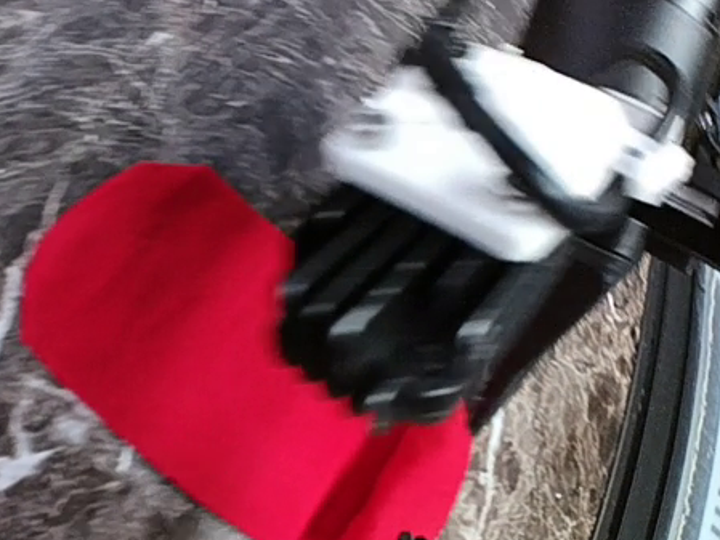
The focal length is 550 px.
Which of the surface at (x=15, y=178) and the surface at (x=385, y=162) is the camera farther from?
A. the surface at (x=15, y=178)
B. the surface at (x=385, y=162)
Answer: A
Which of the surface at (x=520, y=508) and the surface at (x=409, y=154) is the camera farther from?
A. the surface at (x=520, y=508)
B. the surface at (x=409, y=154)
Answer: A
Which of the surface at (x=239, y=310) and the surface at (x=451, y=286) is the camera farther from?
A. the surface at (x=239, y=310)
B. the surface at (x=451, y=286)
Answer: A
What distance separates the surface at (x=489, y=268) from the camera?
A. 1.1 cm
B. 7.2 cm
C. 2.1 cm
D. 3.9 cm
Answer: B
